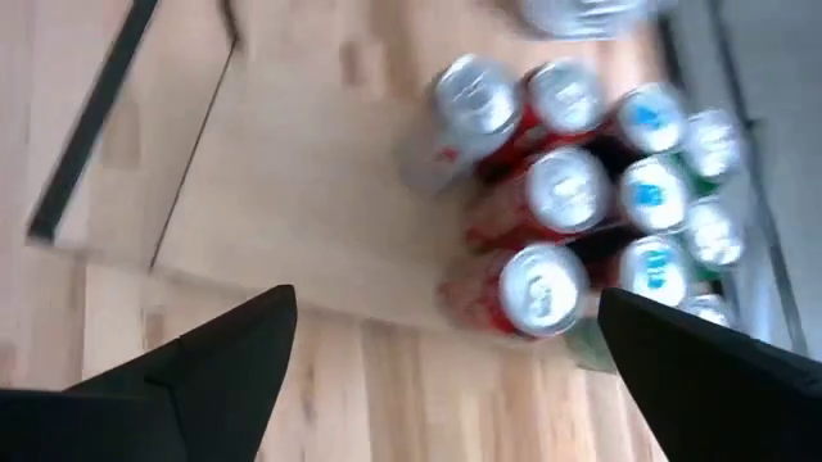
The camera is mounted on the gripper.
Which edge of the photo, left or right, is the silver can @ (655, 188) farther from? Left.
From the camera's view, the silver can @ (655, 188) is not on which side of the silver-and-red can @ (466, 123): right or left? Left.
